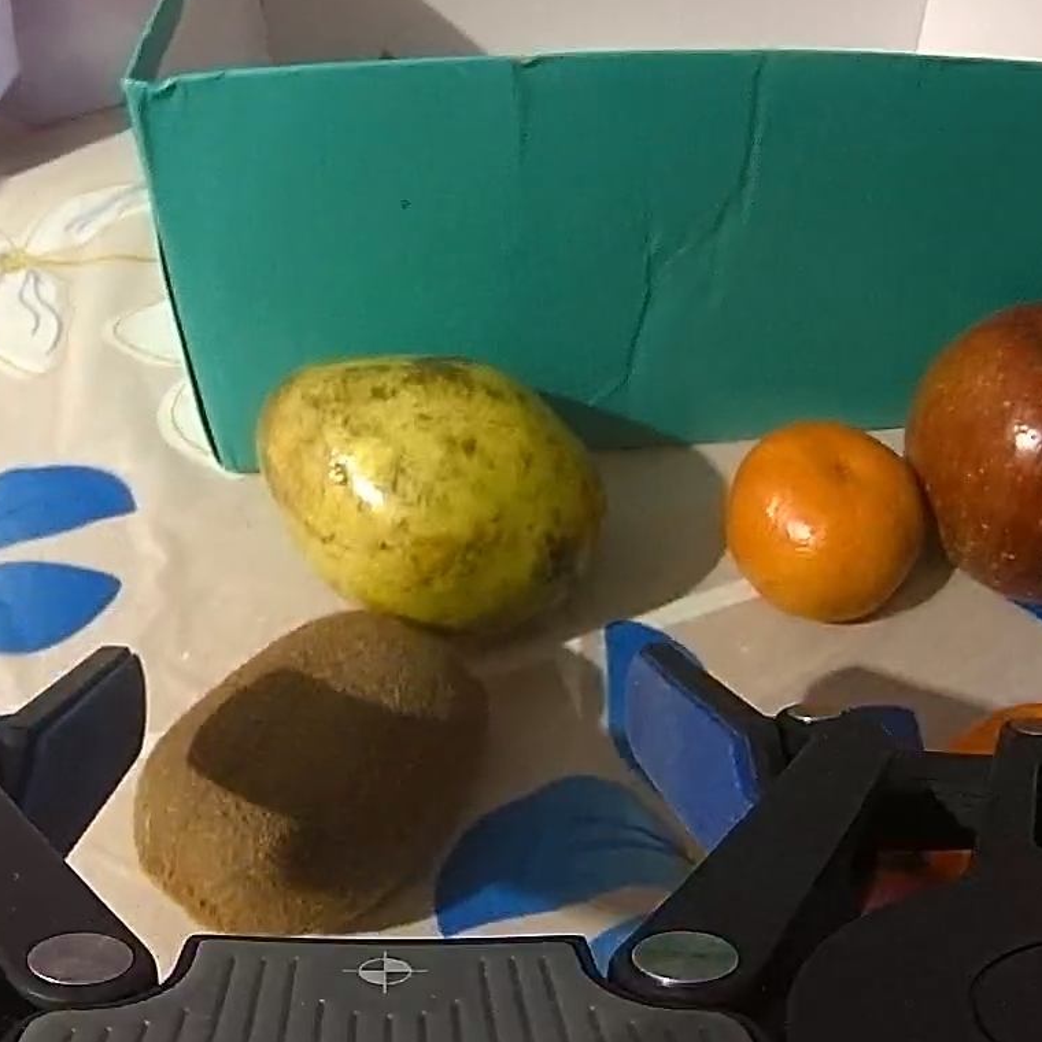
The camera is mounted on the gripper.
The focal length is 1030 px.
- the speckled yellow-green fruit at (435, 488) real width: 0.064m.
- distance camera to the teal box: 0.192m.
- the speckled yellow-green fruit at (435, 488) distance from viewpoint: 0.181m.
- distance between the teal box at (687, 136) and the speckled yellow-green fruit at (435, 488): 0.086m.
